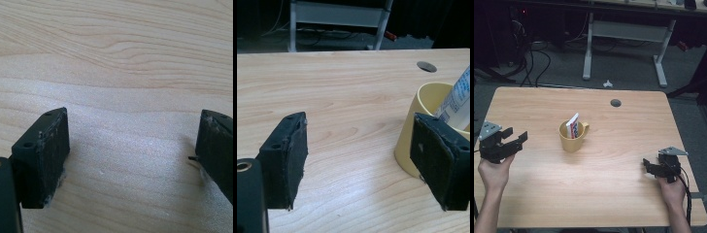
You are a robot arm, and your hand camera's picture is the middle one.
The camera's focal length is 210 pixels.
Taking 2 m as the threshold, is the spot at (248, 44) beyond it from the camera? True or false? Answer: false
